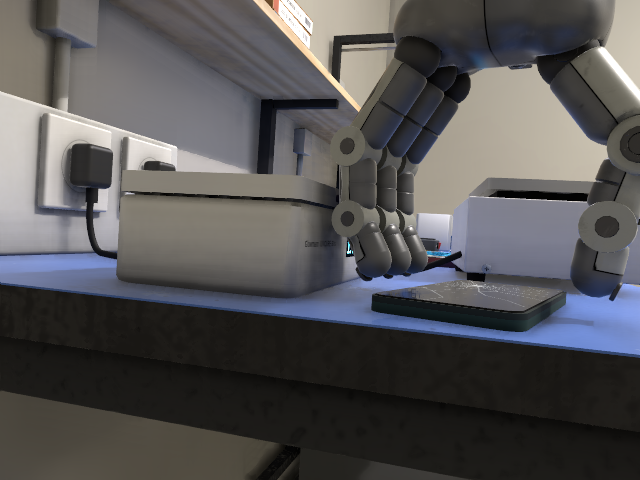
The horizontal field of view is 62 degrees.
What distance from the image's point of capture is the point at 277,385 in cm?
25.8

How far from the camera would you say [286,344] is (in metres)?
0.230

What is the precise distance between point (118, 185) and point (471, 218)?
0.370m

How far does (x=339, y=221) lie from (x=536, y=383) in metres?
0.141

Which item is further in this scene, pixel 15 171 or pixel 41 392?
pixel 15 171

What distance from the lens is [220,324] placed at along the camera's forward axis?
240mm

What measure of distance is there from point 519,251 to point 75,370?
0.349m

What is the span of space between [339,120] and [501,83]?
150.4 centimetres

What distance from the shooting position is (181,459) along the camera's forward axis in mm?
1039

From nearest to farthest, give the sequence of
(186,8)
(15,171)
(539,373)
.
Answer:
1. (539,373)
2. (15,171)
3. (186,8)

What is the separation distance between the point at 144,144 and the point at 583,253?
0.481m

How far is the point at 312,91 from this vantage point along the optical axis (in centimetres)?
115.6

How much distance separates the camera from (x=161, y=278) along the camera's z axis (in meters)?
0.300

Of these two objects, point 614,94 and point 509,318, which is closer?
point 509,318

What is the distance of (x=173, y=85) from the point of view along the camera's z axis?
0.930 m

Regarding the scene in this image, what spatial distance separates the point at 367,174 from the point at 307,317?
0.350 feet

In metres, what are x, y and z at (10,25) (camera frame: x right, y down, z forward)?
(-0.357, -0.247, 0.610)

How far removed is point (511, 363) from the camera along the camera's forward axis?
0.668 feet

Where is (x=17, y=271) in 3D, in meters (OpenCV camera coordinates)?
(-0.191, 0.020, 0.334)

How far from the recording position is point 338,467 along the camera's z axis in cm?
146.3

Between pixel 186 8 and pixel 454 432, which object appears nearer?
pixel 454 432

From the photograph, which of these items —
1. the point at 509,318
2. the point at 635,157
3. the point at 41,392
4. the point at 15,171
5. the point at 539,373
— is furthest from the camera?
the point at 15,171

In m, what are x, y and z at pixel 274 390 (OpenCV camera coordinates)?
(-0.022, 0.074, 0.259)
